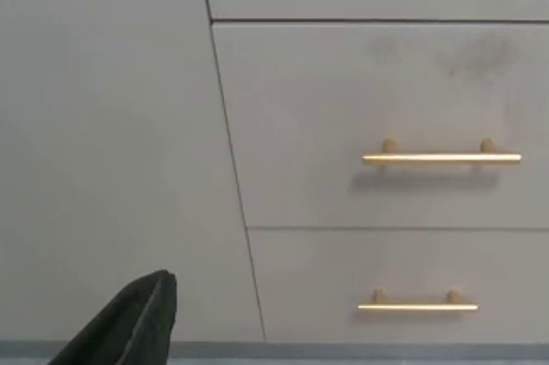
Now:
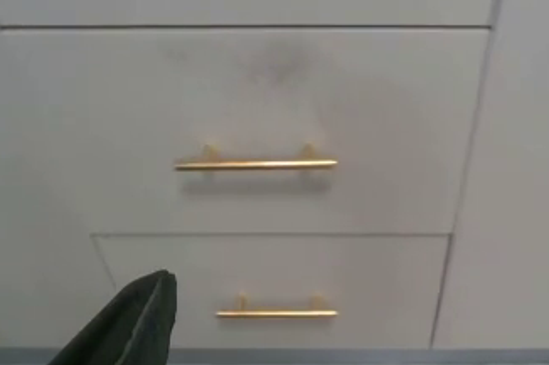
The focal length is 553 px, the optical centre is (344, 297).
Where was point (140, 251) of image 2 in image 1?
[286, 242]
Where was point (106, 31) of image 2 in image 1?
[327, 22]
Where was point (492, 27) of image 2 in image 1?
out of view
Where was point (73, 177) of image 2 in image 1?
[244, 166]
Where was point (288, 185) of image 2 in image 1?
[454, 180]
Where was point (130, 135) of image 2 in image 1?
[315, 126]
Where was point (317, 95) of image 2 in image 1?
[511, 91]
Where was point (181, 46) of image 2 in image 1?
[394, 39]
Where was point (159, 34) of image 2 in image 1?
[377, 27]
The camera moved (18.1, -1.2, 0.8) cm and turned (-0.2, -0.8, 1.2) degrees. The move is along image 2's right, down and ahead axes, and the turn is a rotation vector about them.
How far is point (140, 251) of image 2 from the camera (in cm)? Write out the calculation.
Match in image 1: (286, 242)
Lens distortion: small
Without the rotation = (286, 242) rotated by (0.2, 0.8, -1.2) degrees = (293, 241)
Disparity in x = 293 - 140 = 153 px
Pixels from centre = 293 - 344 = -51 px
Depth = (focal length * move right - pixels from centre * move ahead) / disparity = (553 * 18.1 - (-51) * 0.8) / 153 = (10009.3 - (-40.8)) / 153 = 10050.1 / 153 = 65.7 cm
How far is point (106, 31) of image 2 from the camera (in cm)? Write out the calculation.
Match in image 1: (327, 22)
Lens distortion: small
Without the rotation = (327, 22) rotated by (0.2, 0.8, -1.2) degrees = (329, 20)
Disparity in x = 329 - 106 = 223 px
Pixels from centre = 329 - 344 = -15 px
Depth = (focal length * move right - pixels from centre * move ahead) / disparity = (553 * 18.1 - (-15) * 0.8) / 223 = (10009.3 - (-12)) / 223 = 10021.3 / 223 = 44.9 cm
